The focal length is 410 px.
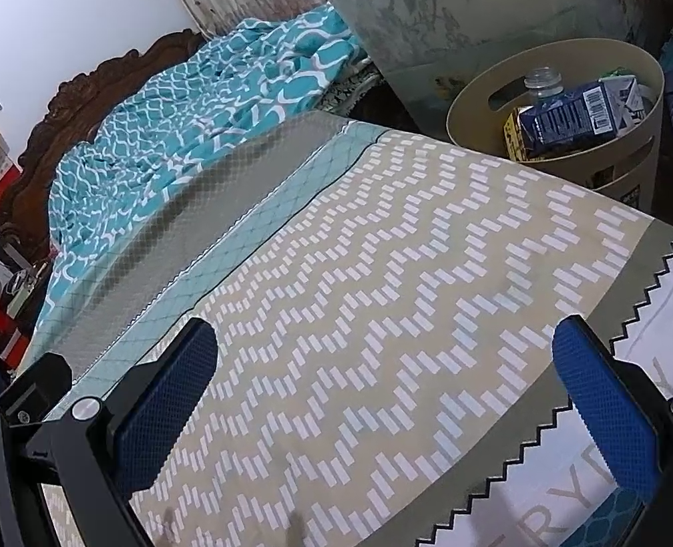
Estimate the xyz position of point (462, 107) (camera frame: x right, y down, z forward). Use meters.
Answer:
(0.130, -0.172, 0.391)

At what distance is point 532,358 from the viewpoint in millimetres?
172

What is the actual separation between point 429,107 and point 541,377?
22.20 inches

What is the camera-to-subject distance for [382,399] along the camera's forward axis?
20.7 centimetres

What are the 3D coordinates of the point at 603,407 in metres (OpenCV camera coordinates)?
(0.058, 0.033, 0.075)

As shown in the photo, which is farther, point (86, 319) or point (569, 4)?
point (86, 319)

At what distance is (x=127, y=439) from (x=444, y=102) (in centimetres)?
63.2

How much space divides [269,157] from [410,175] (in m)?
0.293

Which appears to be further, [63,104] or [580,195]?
[63,104]

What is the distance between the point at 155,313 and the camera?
435mm

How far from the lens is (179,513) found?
0.225 metres

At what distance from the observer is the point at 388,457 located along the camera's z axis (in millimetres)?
184

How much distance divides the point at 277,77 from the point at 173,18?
1832 mm

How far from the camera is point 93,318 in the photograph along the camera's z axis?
57.3 centimetres

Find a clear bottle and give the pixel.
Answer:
[542, 80]

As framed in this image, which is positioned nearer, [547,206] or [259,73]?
[547,206]

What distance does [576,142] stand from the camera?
0.273 metres

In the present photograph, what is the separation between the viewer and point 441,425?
18.0 cm

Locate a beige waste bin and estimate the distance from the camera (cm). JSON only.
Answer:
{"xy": [619, 163], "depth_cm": 25.2}

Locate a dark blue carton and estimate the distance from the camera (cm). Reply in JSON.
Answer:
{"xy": [569, 117], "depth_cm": 26.9}
